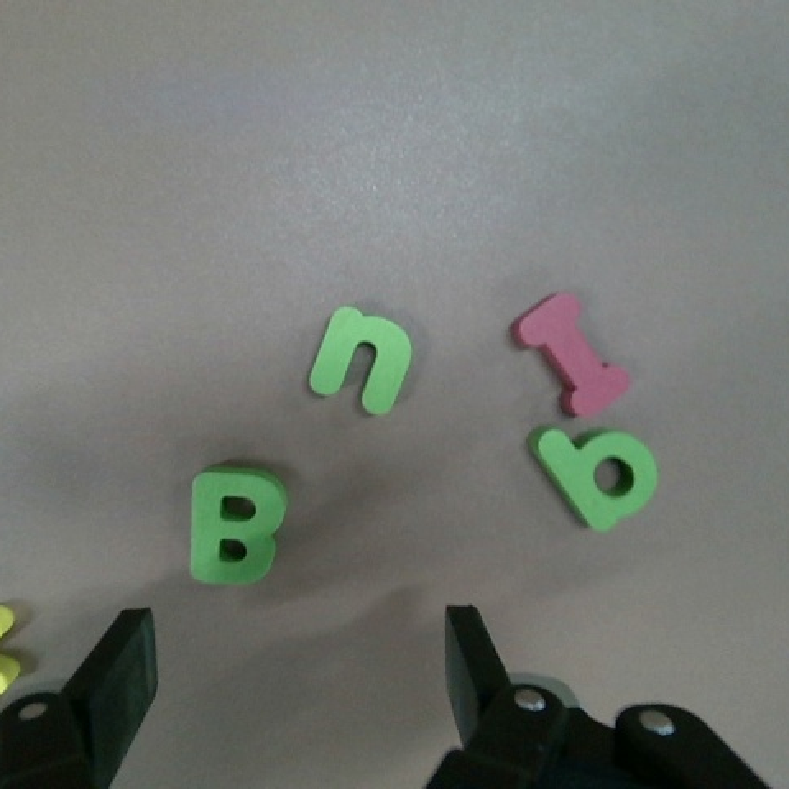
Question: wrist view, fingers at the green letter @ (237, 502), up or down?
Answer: That's a move up.

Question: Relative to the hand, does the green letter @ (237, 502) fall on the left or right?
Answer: Hmm, left.

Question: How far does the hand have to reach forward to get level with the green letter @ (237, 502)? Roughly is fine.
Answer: Roughly 14 mm.

